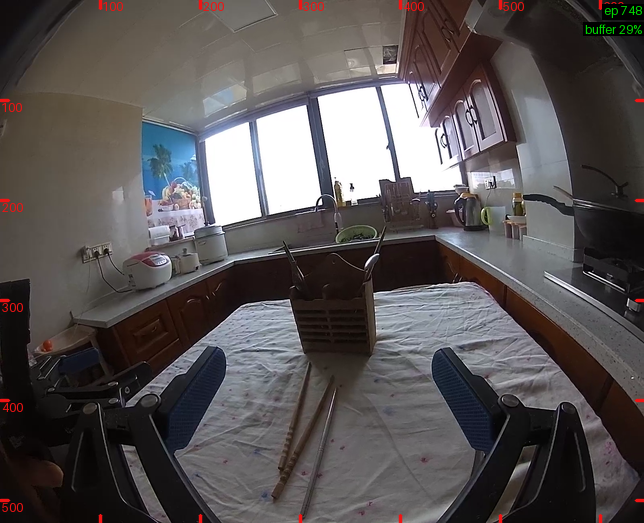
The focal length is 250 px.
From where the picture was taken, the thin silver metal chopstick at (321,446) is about 25.1 cm away.
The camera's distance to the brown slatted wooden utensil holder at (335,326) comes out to 45.4 cm.
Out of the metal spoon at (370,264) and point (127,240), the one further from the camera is point (127,240).
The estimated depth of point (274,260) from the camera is 168.7 cm.
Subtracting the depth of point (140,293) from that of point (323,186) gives 108.2 cm.
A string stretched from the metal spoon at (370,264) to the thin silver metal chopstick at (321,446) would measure 30.4 cm.
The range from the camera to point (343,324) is 44.5 cm.
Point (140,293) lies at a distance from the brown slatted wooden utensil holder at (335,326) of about 128.9 cm.
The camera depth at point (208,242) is 179.8 cm.
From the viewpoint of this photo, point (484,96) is 75.8 cm away.
